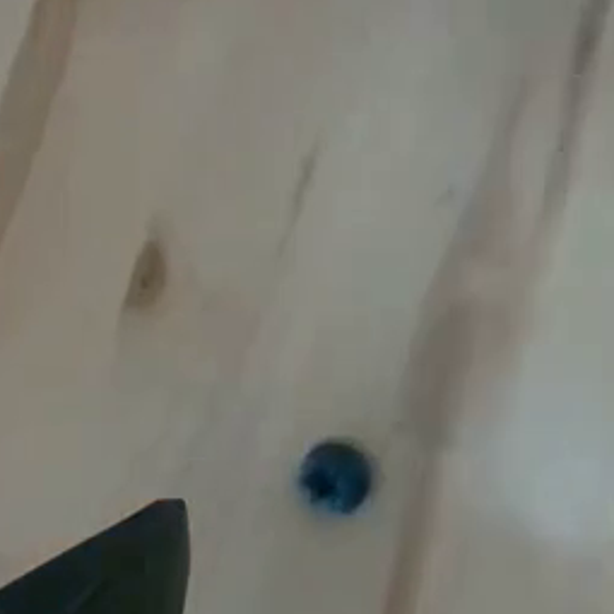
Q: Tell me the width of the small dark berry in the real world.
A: 15 millimetres
